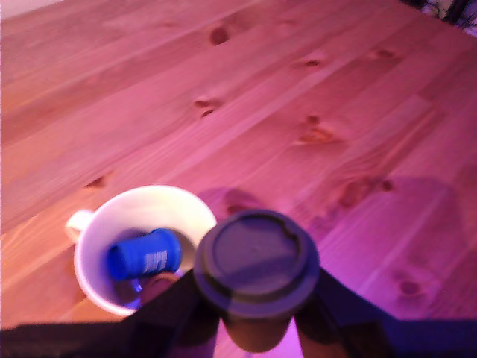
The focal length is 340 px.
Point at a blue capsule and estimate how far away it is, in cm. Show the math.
Location: (144, 253)
Opposite edges: (107, 260), (181, 248)
Span in the image = sqrt((181 - 107)^2 + (260 - 248)^2) = 75 px
Physical span: about 4.9 cm
Distance = focal length * physical span / span in the image = 340 * 4.9 / 75 = 22.2 cm
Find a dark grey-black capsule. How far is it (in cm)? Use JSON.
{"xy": [255, 260], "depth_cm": 8.6}
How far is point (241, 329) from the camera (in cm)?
8.8
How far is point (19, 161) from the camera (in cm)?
32.7
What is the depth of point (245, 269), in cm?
8.4
